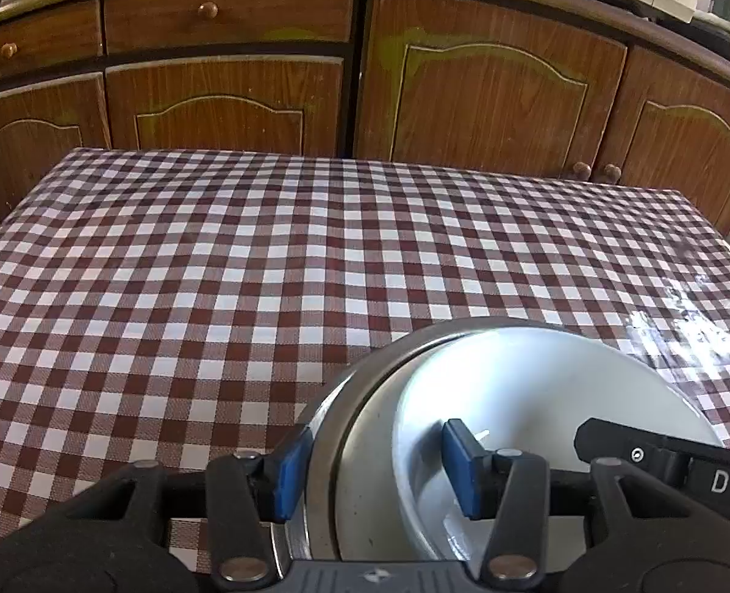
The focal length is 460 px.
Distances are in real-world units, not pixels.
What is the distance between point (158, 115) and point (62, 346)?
1.538 feet

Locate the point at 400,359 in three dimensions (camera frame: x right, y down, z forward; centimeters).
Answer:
(1.2, 2.2, 15.7)

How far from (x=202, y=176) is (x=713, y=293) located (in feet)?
1.891

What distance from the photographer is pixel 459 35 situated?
530 millimetres

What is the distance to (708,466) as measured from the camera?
3.74 inches

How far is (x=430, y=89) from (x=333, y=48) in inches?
5.72

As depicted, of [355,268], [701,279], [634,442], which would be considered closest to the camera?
[634,442]

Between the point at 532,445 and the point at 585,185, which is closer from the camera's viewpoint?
the point at 532,445

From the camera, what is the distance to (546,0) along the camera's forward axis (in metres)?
0.477

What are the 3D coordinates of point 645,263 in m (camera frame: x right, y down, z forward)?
(0.297, -0.040, 0.417)

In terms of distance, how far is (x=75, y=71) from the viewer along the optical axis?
1.778 feet

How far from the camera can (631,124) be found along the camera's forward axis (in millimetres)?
585

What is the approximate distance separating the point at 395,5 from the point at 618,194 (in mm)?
398

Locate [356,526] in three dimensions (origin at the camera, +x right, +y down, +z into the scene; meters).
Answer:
(-0.003, 0.060, 0.109)

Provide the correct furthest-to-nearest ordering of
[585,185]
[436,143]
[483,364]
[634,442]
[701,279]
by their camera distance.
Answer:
[436,143], [585,185], [701,279], [483,364], [634,442]

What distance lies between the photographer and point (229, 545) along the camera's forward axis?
6.3cm

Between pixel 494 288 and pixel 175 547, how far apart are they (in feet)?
0.958

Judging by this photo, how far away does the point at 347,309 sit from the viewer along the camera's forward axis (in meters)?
0.319

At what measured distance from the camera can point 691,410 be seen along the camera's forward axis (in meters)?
0.144

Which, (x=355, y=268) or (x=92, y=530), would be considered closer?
(x=92, y=530)

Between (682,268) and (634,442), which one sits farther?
(682,268)

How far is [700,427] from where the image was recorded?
0.457 feet

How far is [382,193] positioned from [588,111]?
0.383 metres
